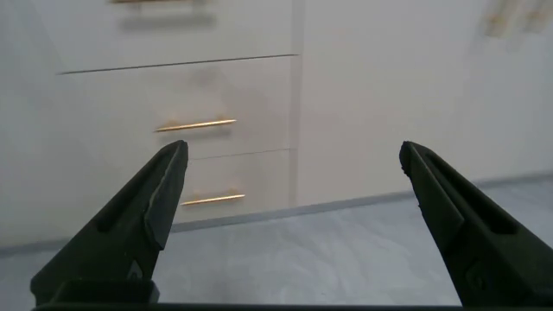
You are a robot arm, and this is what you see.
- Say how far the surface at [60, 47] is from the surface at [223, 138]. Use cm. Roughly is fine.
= 32
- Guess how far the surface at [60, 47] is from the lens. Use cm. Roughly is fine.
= 44
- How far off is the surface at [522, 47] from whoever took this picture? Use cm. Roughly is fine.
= 60
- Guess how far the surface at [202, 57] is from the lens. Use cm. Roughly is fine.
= 50
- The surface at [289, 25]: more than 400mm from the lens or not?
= yes
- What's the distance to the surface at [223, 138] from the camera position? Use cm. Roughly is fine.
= 63
